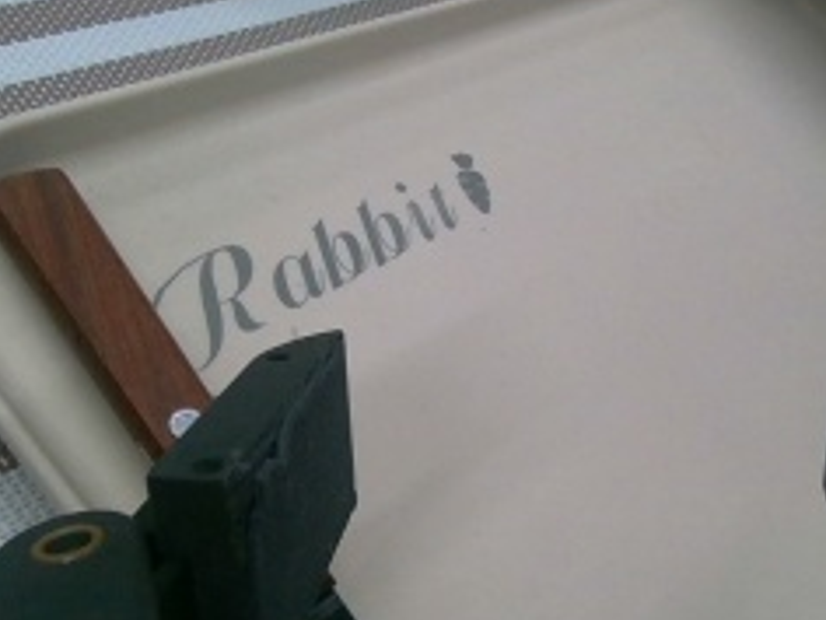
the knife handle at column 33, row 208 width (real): 1.4 centimetres
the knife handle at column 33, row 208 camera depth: 14.0 centimetres
